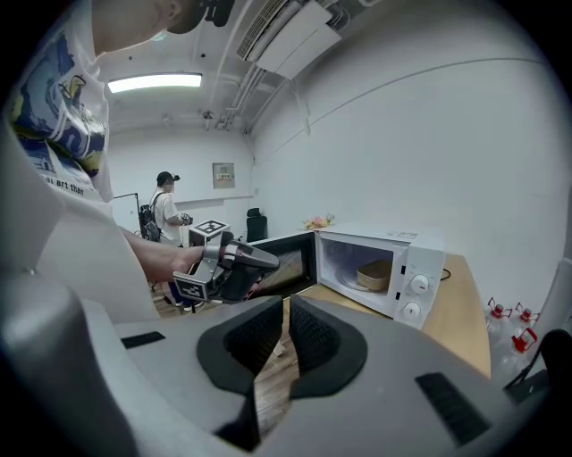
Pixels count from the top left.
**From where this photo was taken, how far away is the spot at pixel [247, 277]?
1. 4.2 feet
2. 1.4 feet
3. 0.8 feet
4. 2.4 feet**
3

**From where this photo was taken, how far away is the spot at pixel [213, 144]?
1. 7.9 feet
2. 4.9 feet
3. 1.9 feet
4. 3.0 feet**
1

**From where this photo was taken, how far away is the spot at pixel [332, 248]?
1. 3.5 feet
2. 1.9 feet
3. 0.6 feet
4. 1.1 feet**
2

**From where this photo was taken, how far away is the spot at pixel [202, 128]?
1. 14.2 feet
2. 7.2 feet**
2

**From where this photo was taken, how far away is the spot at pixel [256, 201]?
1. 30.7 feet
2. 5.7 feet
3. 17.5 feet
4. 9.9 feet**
4

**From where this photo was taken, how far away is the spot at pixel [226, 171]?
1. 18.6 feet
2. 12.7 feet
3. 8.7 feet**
3

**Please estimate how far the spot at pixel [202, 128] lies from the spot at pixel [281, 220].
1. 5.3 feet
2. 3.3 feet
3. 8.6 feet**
3

